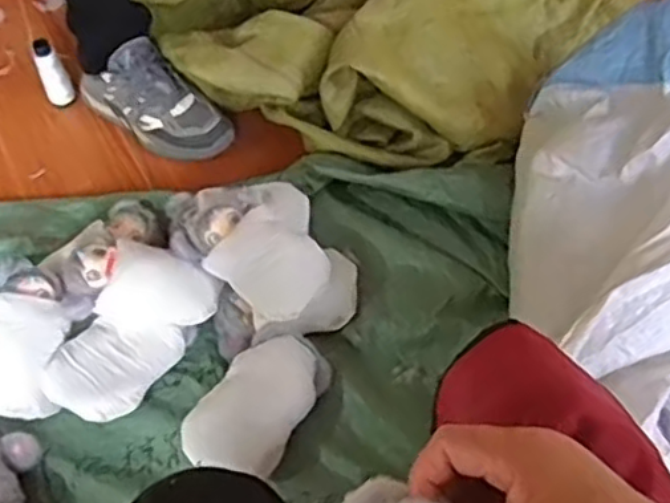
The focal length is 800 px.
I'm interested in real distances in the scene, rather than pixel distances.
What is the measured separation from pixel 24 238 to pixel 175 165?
0.232 m

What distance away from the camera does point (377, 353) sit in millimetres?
974

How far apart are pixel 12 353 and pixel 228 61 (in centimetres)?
44.0

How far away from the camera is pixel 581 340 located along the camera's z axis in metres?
0.791

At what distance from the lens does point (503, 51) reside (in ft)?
3.561

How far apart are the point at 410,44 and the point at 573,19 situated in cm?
29.2

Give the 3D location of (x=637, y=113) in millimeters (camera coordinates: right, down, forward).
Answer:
(334, -152, 875)

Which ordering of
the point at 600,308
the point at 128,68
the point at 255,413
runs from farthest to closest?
the point at 128,68
the point at 255,413
the point at 600,308

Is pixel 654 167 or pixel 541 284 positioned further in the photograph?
pixel 541 284

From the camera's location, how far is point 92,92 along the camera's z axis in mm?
1151

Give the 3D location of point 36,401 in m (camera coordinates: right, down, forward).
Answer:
(-0.337, 0.170, 0.911)

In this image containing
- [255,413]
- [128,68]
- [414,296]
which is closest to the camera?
[255,413]

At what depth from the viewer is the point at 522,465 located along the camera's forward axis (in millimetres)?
350

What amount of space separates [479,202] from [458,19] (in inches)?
9.63

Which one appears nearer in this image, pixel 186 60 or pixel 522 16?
pixel 186 60

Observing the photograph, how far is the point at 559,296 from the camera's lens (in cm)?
91.3

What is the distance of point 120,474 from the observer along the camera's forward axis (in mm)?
908

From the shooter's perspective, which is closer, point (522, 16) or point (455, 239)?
point (455, 239)

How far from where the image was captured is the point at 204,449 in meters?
0.858

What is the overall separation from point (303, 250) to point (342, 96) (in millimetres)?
226

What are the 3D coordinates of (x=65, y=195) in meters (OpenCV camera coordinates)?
(-0.377, -0.078, 1.126)

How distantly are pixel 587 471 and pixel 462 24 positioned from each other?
0.818 m

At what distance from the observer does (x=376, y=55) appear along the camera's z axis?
1.023 metres
